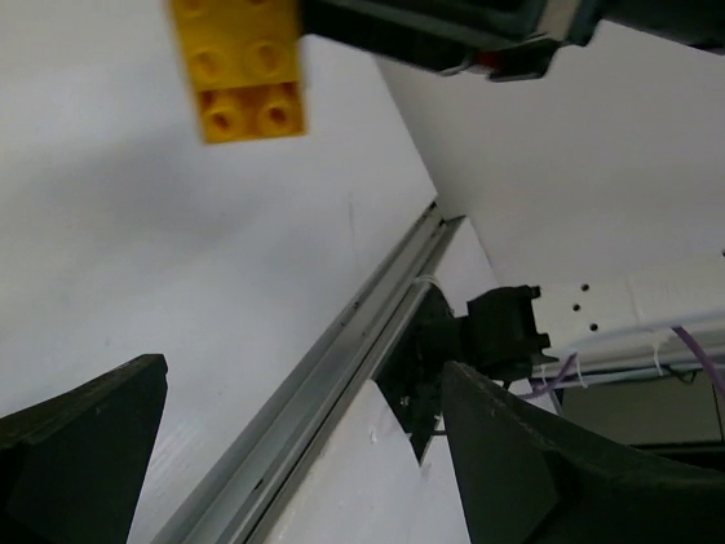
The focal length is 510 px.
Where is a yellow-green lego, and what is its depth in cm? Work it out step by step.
Pixel: (238, 44)
Opposite edges: (187, 72), (299, 65)
Apparent span = √((299 - 187)² + (72 - 65)²) = 112 px
Real span ≈ 3.0 cm
Distance from the camera = focal length × real span / apparent span = 510 × 3.0 / 112 = 13.7 cm
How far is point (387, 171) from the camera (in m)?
0.631
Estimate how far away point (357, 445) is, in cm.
45.6
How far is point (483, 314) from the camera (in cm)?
50.3
